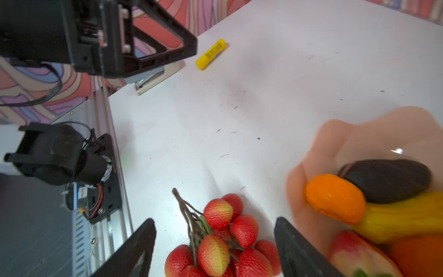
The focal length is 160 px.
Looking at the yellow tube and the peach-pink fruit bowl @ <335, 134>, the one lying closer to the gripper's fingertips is the peach-pink fruit bowl.
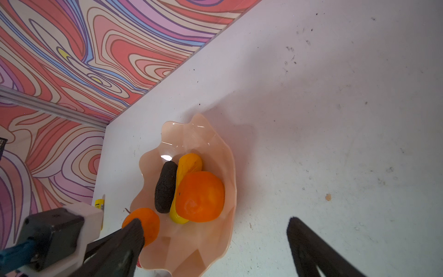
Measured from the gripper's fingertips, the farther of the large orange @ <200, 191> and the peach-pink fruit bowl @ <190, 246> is the peach-pink fruit bowl.
